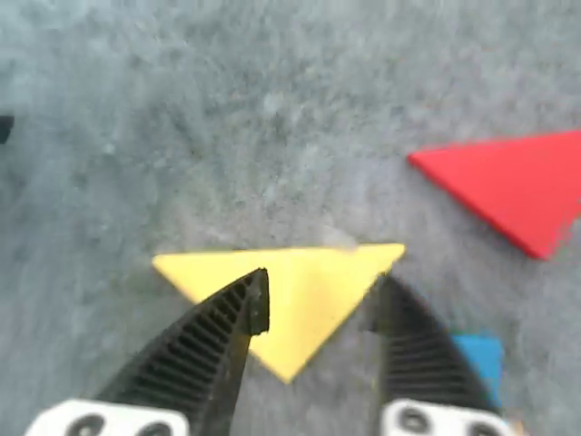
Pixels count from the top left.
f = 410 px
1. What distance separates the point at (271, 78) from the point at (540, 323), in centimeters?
17.1 cm
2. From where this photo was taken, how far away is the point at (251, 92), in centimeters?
18.8 cm
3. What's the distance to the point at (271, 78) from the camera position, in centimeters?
18.8 cm
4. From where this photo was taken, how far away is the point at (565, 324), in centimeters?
19.6 cm
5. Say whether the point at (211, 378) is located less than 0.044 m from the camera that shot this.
No
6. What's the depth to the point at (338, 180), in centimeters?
19.0 cm
